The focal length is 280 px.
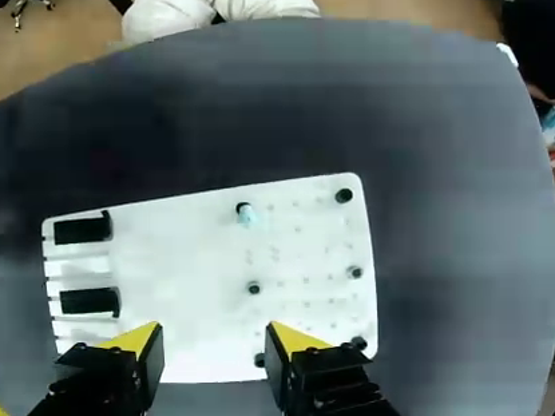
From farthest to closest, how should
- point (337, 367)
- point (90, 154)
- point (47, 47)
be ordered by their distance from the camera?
point (47, 47) → point (90, 154) → point (337, 367)

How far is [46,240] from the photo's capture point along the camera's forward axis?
20.2 centimetres

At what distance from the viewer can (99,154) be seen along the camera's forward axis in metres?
0.227

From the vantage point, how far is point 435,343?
222mm

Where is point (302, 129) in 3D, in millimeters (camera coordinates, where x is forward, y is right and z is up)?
(242, 24, 69)

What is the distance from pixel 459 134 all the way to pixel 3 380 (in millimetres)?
616

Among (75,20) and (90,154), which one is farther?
(75,20)

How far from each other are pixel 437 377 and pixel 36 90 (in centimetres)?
56.4

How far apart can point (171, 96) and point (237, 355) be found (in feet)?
0.778

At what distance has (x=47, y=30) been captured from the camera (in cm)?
106.4

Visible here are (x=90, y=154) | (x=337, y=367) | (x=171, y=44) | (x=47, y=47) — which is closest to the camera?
(x=337, y=367)

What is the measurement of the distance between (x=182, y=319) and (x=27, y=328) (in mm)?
191

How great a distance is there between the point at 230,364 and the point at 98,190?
0.194 meters

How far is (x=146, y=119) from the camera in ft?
0.771

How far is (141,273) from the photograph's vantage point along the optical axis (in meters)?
0.207

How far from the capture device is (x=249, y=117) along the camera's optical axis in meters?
0.241

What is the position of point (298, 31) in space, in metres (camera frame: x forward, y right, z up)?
(0.262, 0.031, 0.189)

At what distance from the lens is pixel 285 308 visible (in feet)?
0.695

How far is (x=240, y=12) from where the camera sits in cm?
53.5

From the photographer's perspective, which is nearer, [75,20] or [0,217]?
[0,217]

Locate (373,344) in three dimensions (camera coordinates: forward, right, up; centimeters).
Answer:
(21.2, 8.7, -11.2)

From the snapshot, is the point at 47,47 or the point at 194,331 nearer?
the point at 194,331

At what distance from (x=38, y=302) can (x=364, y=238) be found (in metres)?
0.320
